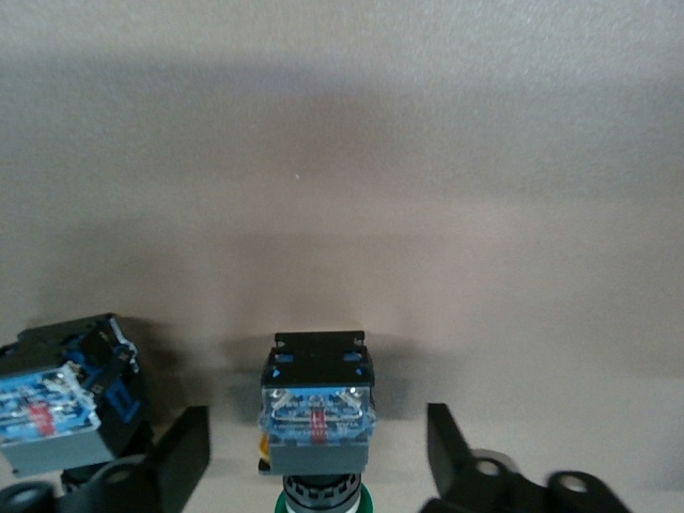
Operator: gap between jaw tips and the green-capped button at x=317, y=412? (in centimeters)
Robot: roughly 3.9 cm
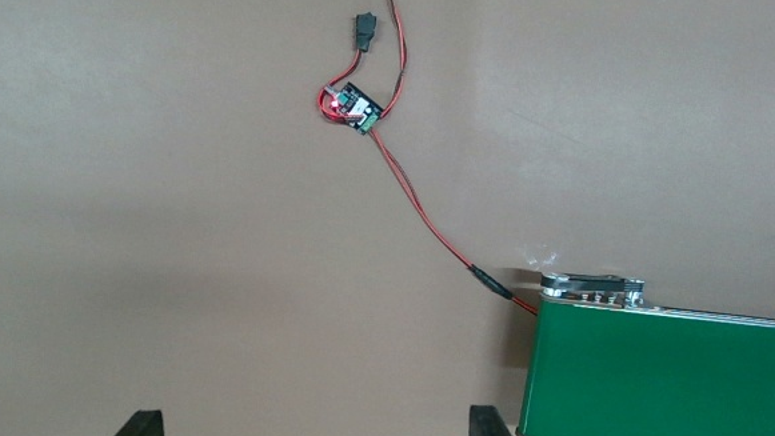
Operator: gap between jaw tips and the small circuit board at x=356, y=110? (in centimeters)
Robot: roughly 42.8 cm
